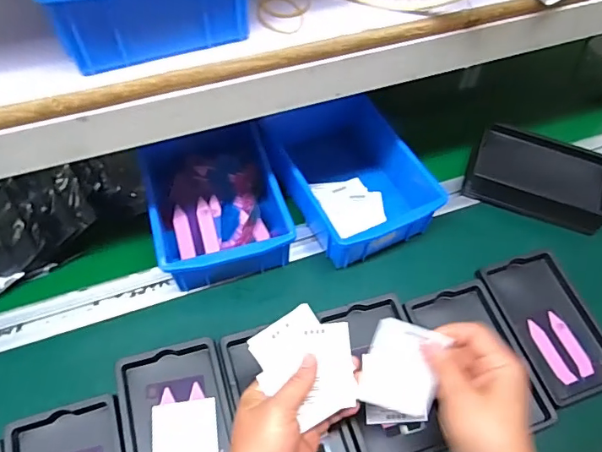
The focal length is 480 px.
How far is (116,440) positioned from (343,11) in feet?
1.31

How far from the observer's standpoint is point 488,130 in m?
0.59

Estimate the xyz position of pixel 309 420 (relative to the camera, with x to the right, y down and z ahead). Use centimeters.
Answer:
(0.7, 15.4, 36.2)

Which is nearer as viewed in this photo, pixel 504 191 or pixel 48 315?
pixel 48 315

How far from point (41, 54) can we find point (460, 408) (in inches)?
16.57

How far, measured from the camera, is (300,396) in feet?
1.11

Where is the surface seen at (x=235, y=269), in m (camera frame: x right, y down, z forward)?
(-0.065, 0.046, 0.488)

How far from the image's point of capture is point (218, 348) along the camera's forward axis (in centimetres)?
45.2

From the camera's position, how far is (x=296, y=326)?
0.38 meters

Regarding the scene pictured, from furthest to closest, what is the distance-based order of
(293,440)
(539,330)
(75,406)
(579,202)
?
(579,202)
(539,330)
(75,406)
(293,440)

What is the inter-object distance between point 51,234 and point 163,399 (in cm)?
20.2

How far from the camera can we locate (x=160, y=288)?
20.01 inches

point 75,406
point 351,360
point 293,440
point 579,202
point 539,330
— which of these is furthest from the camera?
point 579,202

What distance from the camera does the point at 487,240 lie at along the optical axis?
56.3cm

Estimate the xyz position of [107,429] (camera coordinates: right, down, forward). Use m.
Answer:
(-0.171, 0.181, 0.413)

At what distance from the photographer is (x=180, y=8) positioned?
32.6 centimetres

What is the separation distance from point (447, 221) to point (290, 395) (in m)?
0.31

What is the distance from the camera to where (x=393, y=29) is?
38.3cm

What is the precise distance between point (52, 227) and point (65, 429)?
200 millimetres

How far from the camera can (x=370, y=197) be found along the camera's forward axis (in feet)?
1.84

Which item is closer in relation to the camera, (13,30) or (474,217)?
(13,30)

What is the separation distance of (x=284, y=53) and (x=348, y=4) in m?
0.07
